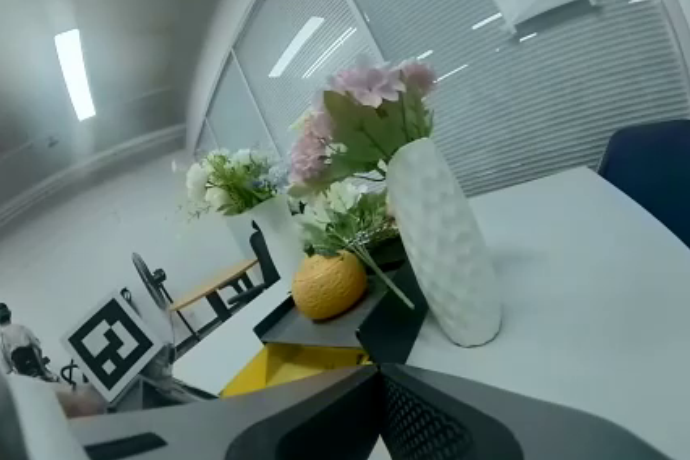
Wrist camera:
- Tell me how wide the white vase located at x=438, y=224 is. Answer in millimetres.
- A grasp on the white vase located at x=438, y=224 requires a jaw opening of about 65 millimetres.
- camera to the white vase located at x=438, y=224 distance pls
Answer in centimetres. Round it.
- The white vase located at x=438, y=224 has a depth from the camera of 19 centimetres.
